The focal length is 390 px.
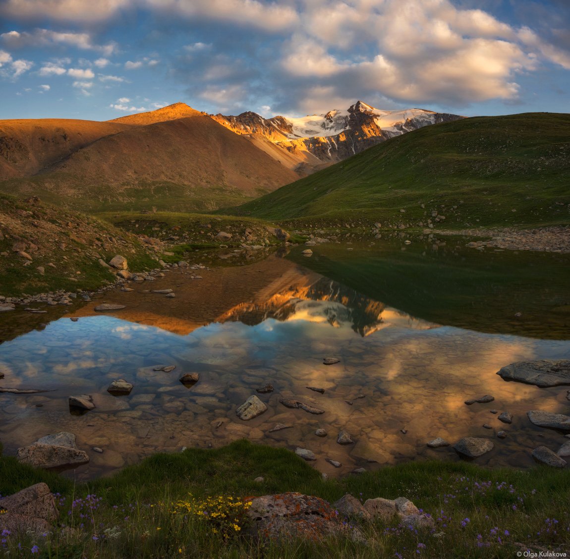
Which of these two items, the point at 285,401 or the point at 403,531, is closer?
the point at 403,531

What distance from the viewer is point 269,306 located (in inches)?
964

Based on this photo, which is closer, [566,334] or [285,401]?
[285,401]

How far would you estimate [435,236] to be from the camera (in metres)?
72.8

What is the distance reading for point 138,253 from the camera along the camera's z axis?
36531 mm

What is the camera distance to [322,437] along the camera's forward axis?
10336mm

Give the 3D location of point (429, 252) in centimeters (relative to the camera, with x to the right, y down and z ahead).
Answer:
(1974, -368, 5250)

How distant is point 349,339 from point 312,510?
12.4 m

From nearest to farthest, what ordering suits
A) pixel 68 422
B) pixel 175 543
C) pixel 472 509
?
pixel 175 543
pixel 472 509
pixel 68 422

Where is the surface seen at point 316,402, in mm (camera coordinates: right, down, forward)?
(1009, 3887, 12172)

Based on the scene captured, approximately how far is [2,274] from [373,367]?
73.3ft

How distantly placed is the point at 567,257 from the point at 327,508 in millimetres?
50104

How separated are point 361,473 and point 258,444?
2615mm

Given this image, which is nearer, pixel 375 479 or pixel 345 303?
pixel 375 479

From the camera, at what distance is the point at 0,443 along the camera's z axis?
936 centimetres

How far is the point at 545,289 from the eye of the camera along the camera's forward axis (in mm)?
27844

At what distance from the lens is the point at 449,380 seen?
13602 mm

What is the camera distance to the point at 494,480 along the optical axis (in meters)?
8.00

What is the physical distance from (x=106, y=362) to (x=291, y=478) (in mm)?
9888

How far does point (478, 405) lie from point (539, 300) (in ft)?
55.1

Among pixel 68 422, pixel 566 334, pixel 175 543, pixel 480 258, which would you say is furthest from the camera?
pixel 480 258

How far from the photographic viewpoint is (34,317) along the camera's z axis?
19969mm

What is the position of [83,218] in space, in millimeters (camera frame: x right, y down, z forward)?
(-18204, -5486, 34844)
